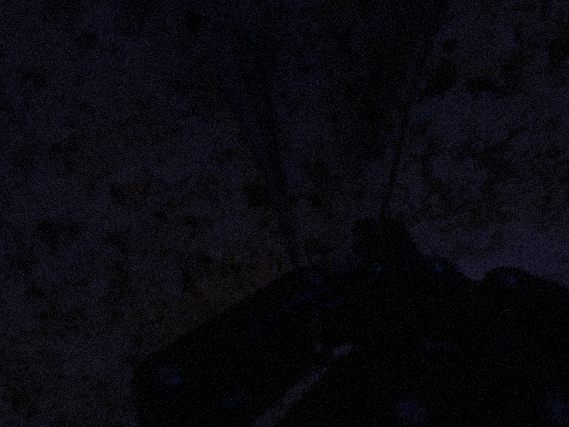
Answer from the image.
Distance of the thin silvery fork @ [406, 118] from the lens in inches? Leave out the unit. 7.0
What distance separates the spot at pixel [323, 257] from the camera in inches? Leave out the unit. 8.2
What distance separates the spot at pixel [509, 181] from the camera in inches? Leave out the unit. 7.3
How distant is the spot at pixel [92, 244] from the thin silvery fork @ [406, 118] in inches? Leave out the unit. 6.2
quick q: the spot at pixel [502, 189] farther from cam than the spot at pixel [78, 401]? no
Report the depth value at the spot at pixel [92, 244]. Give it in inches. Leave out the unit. 8.5
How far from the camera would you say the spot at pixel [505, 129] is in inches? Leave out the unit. 7.0
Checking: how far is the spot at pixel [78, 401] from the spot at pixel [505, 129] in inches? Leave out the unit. 10.7
